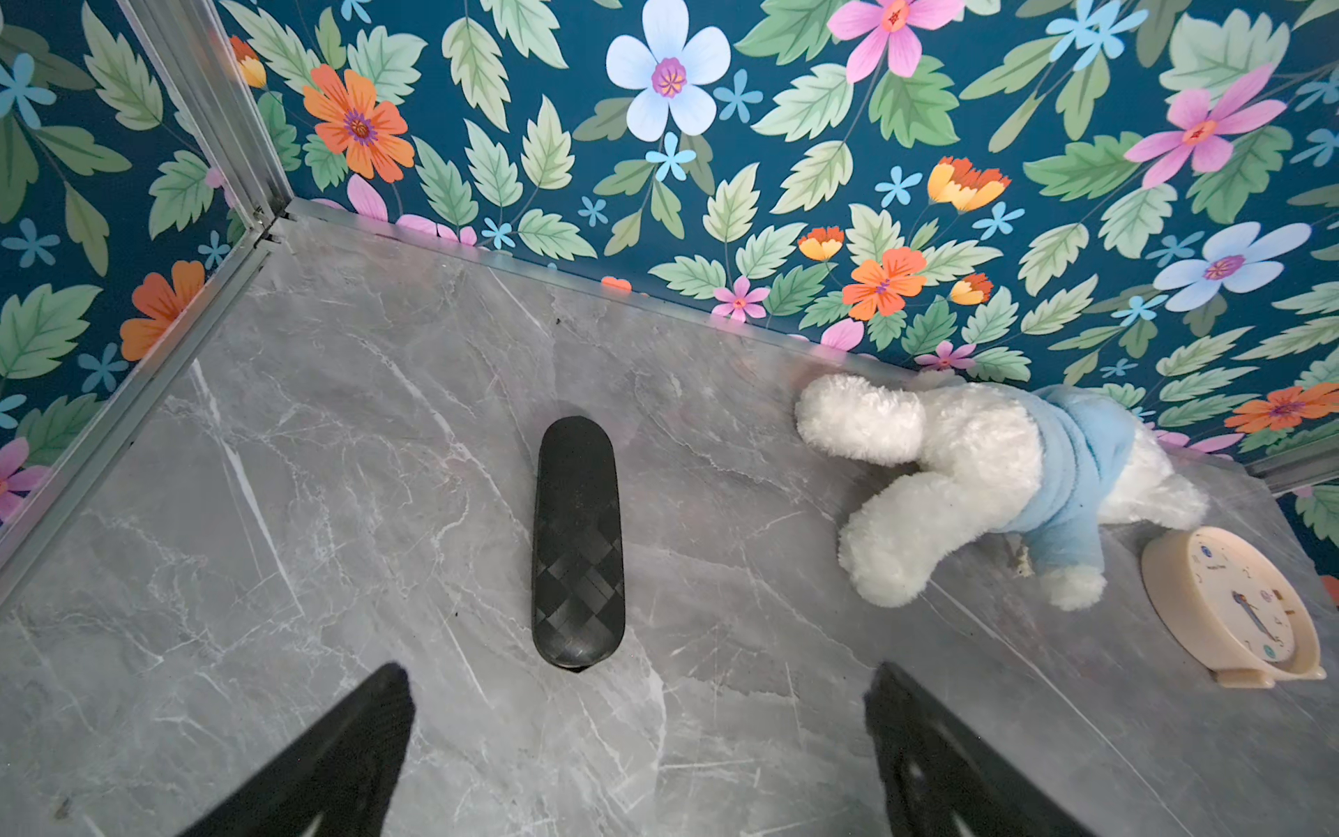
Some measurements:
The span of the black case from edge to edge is 6.0 centimetres.
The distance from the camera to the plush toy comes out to 35.2 centimetres.
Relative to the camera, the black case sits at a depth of 31.2 centimetres.
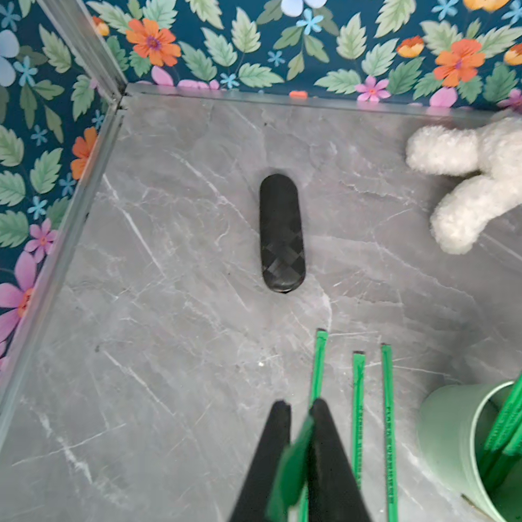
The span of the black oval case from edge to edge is 5.9 centimetres.
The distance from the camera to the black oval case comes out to 48.7 centimetres.
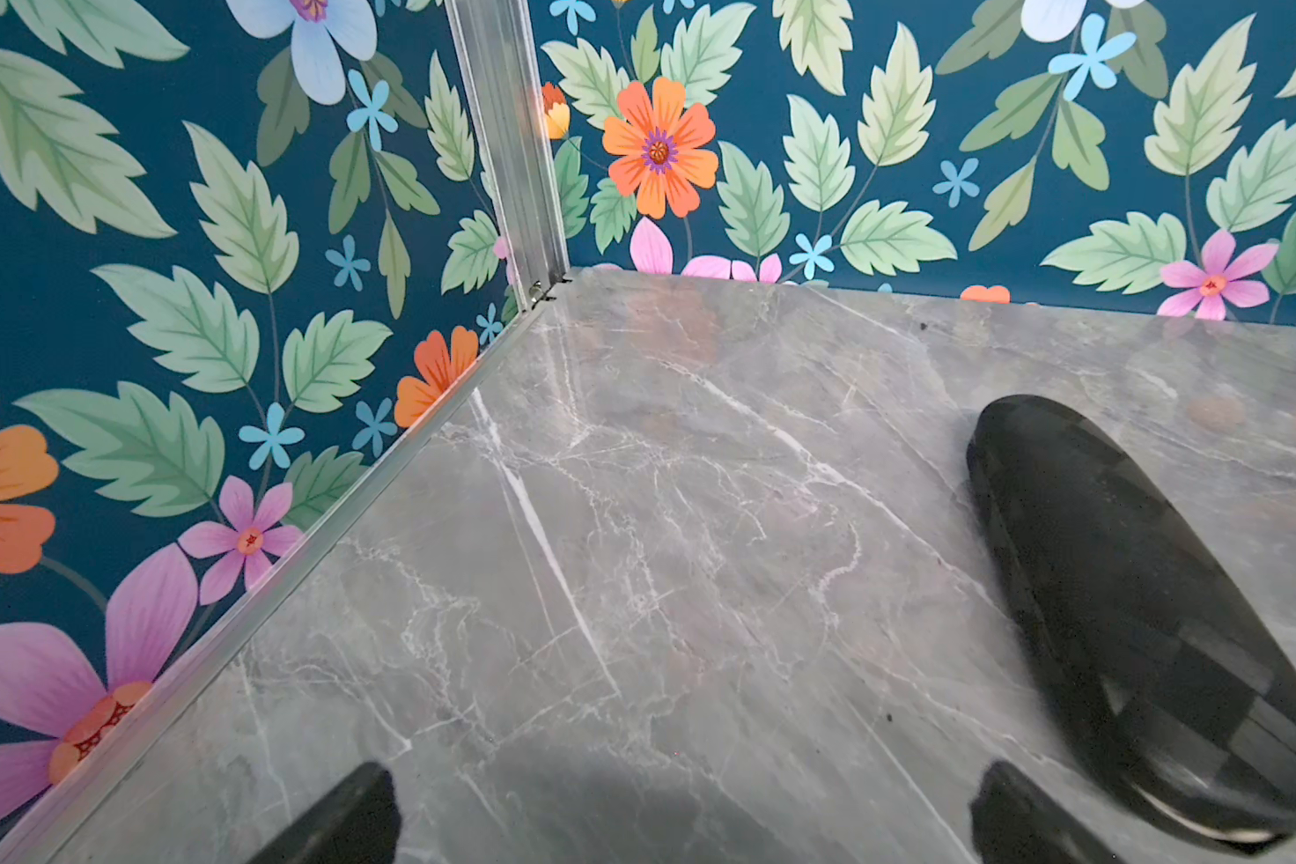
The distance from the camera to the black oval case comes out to 17.1 centimetres.
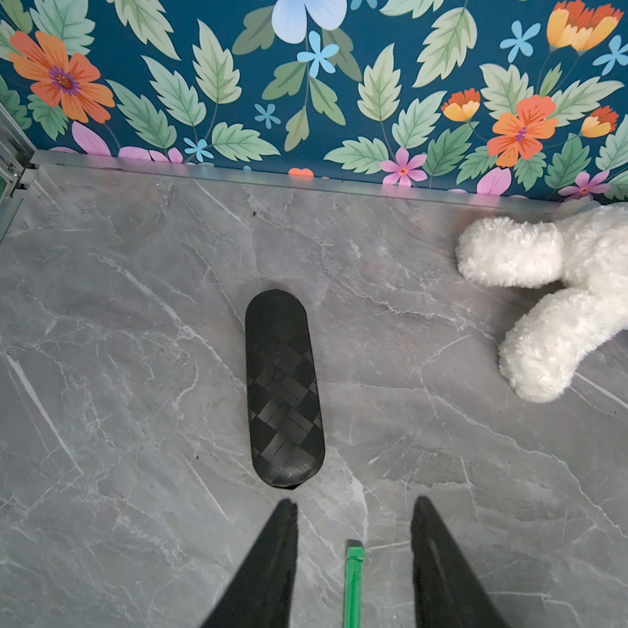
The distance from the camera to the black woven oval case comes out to 29.6 centimetres.
